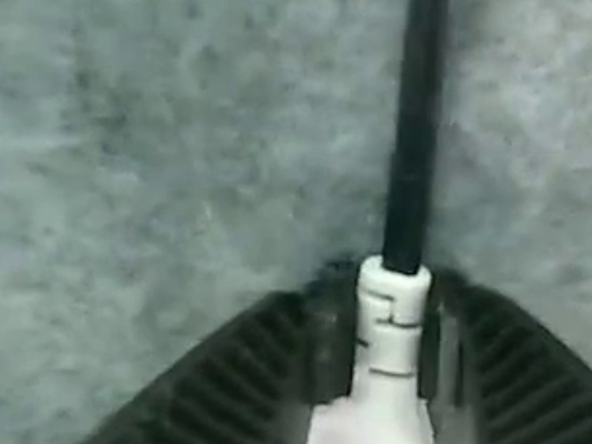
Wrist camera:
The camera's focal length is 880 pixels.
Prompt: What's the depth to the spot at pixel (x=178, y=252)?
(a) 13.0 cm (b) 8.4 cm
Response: a

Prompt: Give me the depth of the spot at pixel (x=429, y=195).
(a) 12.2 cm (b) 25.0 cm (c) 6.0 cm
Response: a

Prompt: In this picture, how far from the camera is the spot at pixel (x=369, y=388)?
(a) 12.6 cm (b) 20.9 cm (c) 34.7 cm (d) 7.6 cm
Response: a

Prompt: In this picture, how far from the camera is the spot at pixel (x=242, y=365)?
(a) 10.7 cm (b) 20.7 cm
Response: a

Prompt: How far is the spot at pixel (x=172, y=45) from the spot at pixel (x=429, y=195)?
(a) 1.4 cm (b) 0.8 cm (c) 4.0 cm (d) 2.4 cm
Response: c

